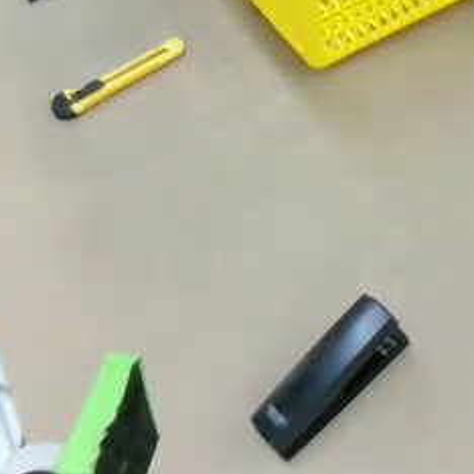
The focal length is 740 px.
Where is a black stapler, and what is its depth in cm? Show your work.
Position in the image: (355, 349)
Edges: (265, 440), (391, 314)
Apparent span = sqrt((391 - 265)**2 + (440 - 314)**2) = 178 px
True span ~ 11.4 cm
Distance from the camera = focal length * true span / apparent span = 740 * 11.4 / 178 = 47.4 cm
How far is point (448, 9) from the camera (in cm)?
70.7
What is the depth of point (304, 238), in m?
0.565
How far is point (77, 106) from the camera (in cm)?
67.4
